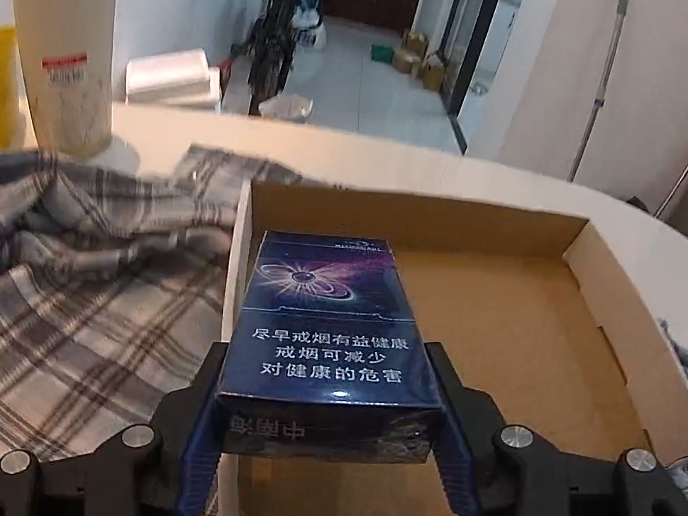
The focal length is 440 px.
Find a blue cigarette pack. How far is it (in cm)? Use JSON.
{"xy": [328, 374], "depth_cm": 9.4}
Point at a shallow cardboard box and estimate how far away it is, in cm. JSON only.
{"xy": [537, 316], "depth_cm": 25.0}
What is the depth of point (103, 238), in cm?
21.9
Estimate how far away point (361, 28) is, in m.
3.70
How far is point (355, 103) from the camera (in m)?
2.36
